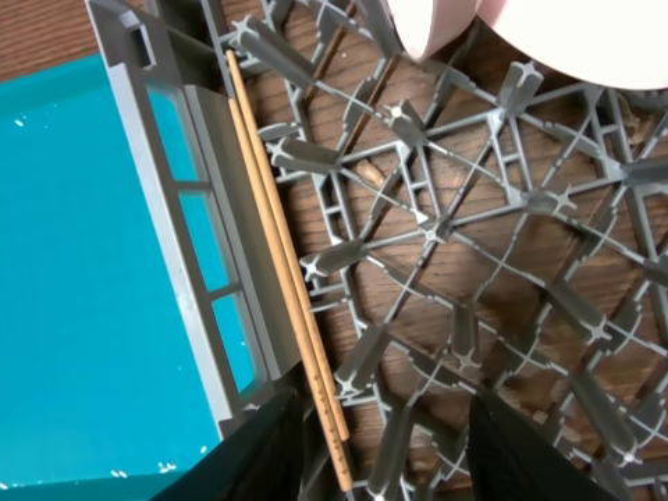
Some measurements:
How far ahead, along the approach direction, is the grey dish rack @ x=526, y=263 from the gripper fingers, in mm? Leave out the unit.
166
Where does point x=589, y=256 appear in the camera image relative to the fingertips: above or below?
Above
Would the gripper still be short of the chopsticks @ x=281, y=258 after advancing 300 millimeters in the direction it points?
No
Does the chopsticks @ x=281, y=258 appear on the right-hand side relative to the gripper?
No
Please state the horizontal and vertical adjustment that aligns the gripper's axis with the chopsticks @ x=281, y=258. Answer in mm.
left: 60 / down: 42
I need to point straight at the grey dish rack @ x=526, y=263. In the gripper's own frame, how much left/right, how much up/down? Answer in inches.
right: 3.2 / down: 1.9
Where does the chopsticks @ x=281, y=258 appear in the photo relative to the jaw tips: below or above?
Above
